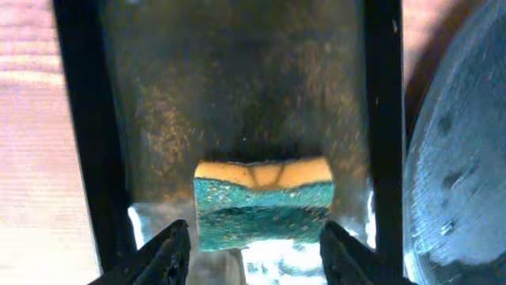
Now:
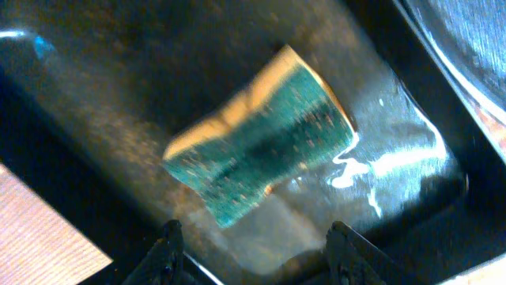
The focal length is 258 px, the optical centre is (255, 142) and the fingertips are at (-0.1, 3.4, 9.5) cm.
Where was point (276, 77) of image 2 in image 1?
[313, 176]
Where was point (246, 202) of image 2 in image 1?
[233, 243]
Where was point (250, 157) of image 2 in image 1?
[256, 212]
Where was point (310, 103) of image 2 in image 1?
[319, 203]
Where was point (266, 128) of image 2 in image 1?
[282, 201]
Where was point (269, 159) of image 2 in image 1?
[269, 221]
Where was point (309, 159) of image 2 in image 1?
[297, 238]
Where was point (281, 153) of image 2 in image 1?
[280, 222]
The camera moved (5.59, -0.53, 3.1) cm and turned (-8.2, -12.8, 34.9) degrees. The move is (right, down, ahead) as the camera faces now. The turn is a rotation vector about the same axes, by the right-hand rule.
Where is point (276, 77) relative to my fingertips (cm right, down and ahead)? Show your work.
Same point in image 1: (313, 176)
Lens distortion: small
Without the rotation = (313, 176) rotated by (8.2, 12.8, -34.9) degrees = (373, 82)
Disparity in x = 373 − 276 = 97 px
Pixels from centre = 373 − 255 = 118 px
Depth = (focal length × move right − pixels from centre × move ahead) ÷ disparity = (258 × 5.59 − 118 × 3.1) ÷ 97 = (1442.22 − 365.8) ÷ 97 = 1076.42 ÷ 97 = 11.1 cm
Right of the camera = (x − centre x) × depth ÷ focal length = (276 − 255) × 11.1 ÷ 258 = 0.9 cm
Down from the camera = (y − centre y) × depth ÷ focal length = (77 − 142) × 11.1 ÷ 258 = -2.8 cm
Offset = (right, down, depth) − fingertips = (0.9, -2.8, 11.1) − (-0.1, 3.4, 9.5) = (1.0, -6.2, 1.6) cm
Between the fingers? no
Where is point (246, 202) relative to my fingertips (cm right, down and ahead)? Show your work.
Same point in image 1: (233, 243)
Lens distortion: small
Without the rotation = (233, 243) rotated by (8.2, 12.8, -34.9) degrees = (338, 184)
Disparity in x = 338 − 246 = 92 px
Pixels from centre = 338 − 255 = 83 px
Depth = (focal length × move right − pixels from centre × move ahead) ÷ disparity = (258 × 5.59 − 83 × 3.1) ÷ 92 = (1442.22 − 257.3) ÷ 92 = 1184.92 ÷ 92 = 12.9 cm
Right of the camera = (x − centre x) × depth ÷ focal length = (246 − 255) × 12.9 ÷ 258 = -0.5 cm
Down from the camera = (y − centre y) × depth ÷ focal length = (202 − 142) × 12.9 ÷ 258 = 3.0 cm
Offset = (right, down, depth) − fingertips = (-0.5, 3.0, 12.9) − (-0.1, 3.4, 9.5) = (-0.4, -0.4, 3.4) cm
Between the fingers? no
